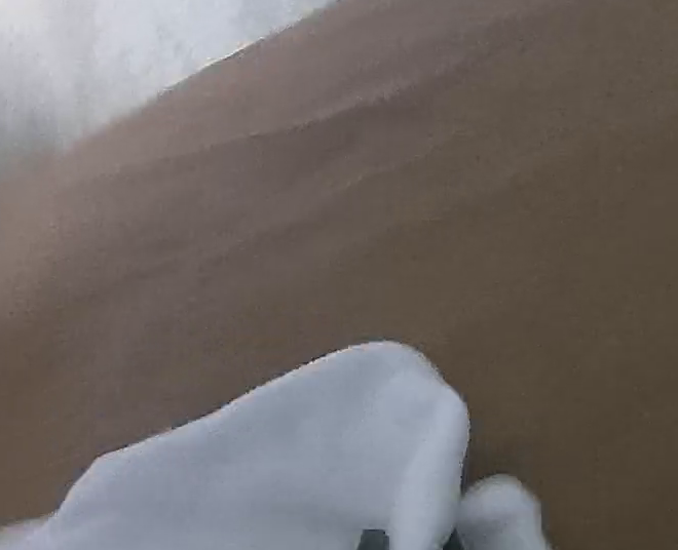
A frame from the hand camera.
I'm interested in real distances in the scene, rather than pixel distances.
Can you measure the spot at (3, 21) to the spot at (210, 516)? Reply in plain English. -> 675 mm
camera to the spot at (3, 21) distance pls
Reply in plain English. -> Around 679 mm.
Measure the straight-line distance from the spot at (13, 135) to the spot at (218, 489). Reply in plain English. -> Estimated: 660 mm.
Need depth of the spot at (210, 516) from the camera. Reply in plain English. -> Maybe 165 mm.
Who's closer to the camera, the spot at (218, 489) or the spot at (13, 135)? Reply in plain English. -> It's the spot at (218, 489).
